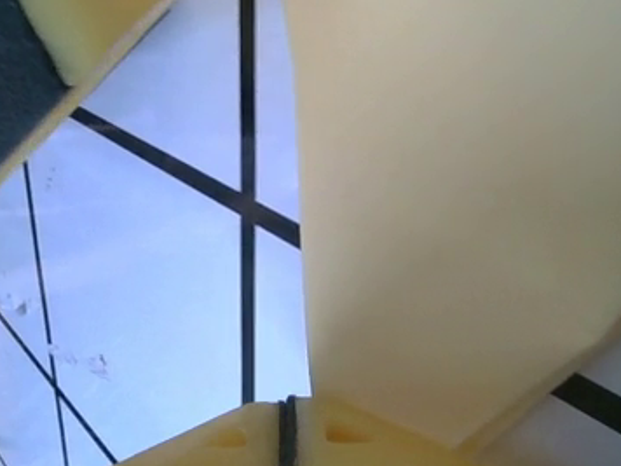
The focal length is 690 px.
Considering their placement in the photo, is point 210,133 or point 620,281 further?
point 210,133

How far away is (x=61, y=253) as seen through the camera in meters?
0.18

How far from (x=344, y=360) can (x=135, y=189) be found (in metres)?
0.06

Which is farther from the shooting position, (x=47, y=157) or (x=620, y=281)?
(x=47, y=157)

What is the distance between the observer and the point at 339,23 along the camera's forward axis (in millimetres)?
82

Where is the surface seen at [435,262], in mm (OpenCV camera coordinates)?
(14, 3, 82)

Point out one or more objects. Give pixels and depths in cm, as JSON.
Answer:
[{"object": "sheet", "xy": [536, 74], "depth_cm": 6.5}]

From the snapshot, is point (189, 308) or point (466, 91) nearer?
point (466, 91)

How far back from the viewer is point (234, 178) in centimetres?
10.8

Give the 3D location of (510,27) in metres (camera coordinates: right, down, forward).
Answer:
(0.019, -0.020, 0.065)

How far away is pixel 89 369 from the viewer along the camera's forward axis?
187mm

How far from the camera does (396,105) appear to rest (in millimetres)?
79

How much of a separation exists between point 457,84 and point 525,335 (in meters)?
0.03

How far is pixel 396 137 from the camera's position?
0.263ft

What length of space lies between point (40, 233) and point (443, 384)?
0.451ft

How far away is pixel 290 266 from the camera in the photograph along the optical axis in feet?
0.34

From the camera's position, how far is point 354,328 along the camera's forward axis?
3.79 inches

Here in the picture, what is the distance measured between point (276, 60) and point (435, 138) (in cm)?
2.8
